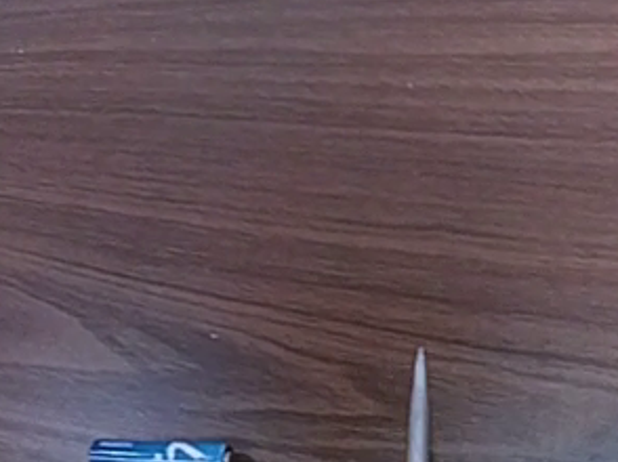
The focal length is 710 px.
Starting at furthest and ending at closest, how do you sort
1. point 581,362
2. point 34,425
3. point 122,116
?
point 122,116
point 34,425
point 581,362

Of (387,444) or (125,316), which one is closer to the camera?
(387,444)

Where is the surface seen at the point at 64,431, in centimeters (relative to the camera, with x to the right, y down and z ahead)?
(-7.8, 6.3, 21.1)

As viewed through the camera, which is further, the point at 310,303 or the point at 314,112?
the point at 314,112

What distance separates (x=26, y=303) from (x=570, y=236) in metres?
0.19

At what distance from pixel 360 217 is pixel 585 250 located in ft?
0.23

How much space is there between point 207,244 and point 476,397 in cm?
10.3

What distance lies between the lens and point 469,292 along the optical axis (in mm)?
203

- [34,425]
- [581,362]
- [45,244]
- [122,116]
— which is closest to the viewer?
[581,362]

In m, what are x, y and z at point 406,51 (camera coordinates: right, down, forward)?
(0.037, -0.069, 0.267)

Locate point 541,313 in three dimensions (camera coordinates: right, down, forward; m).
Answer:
(0.065, 0.024, 0.193)

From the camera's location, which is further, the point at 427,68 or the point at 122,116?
the point at 122,116

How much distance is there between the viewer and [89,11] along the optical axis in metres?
0.34

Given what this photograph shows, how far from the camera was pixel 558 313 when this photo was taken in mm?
192

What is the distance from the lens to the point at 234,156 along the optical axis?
25.8 cm

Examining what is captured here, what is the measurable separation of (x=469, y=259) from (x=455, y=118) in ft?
0.19

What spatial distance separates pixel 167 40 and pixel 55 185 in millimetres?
84

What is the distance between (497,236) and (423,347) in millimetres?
42

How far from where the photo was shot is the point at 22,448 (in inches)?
8.32

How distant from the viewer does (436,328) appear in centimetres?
19.9

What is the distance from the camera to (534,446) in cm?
17.3

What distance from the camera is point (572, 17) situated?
0.26 metres

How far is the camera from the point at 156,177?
0.859ft
